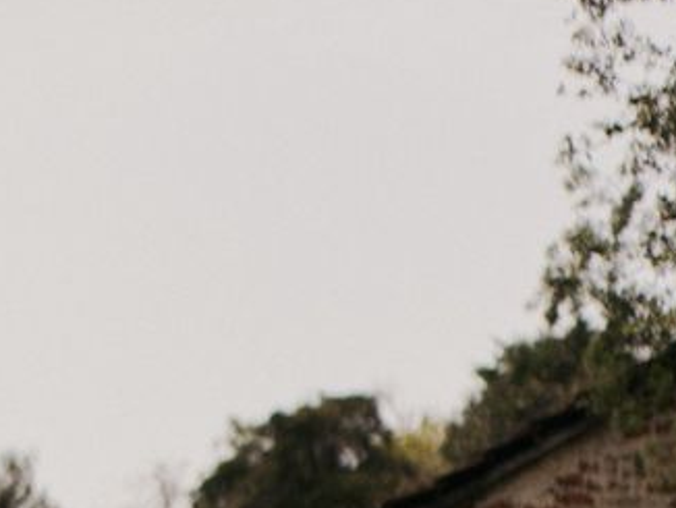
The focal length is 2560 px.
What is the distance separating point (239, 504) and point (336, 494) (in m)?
1.68

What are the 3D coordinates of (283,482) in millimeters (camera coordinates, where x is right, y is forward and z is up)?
(-898, 41748, -3723)

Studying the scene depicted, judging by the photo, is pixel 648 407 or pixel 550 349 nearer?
pixel 648 407

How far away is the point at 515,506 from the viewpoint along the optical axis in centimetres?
1642

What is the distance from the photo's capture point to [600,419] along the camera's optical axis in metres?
16.8

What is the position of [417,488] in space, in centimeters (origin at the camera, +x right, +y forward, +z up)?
(50, 1612, -148)

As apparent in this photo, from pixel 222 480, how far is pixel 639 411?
26.7 metres

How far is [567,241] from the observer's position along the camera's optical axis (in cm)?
1599

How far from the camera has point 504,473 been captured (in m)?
16.5

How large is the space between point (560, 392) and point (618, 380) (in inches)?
827

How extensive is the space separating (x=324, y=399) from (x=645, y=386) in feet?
88.6

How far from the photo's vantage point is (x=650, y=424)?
55.6ft

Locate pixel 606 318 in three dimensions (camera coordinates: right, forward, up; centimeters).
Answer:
(167, 1591, -40)

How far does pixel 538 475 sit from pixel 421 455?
87.4ft

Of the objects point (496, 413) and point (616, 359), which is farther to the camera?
point (496, 413)

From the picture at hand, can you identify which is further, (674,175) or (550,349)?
(550,349)

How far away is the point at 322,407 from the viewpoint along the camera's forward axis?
4294cm

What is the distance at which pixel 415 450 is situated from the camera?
43.5m

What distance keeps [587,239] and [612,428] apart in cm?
151

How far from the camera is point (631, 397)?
1614 centimetres

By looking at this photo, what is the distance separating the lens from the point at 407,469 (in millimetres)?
42291
